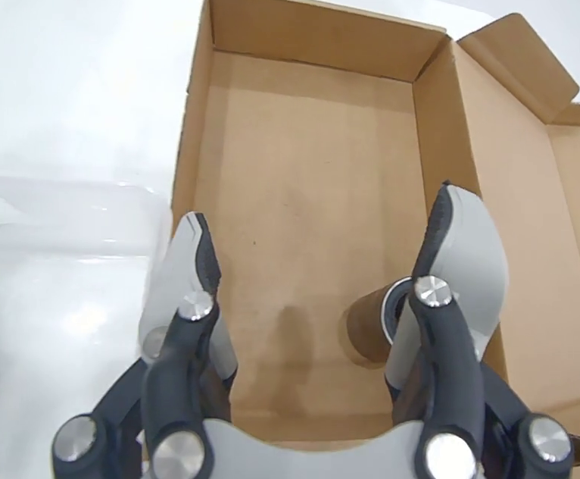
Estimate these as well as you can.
| the spot at pixel 329,331 depth from viewpoint | 28 cm |
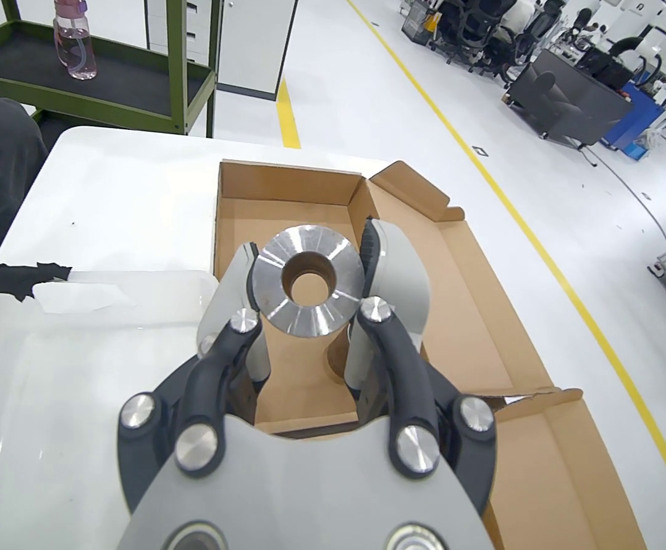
| the shiny metal disc at 280,301 depth from viewpoint | 11 cm |
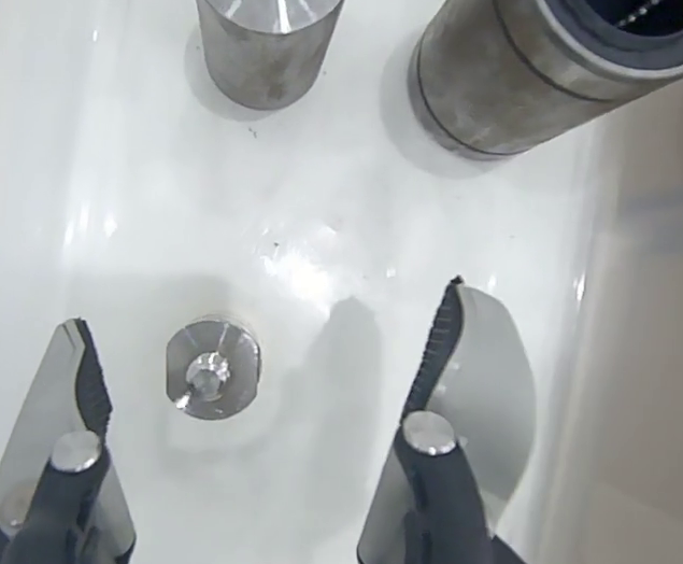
| the spot at pixel 538,84 depth from viewpoint | 12 cm |
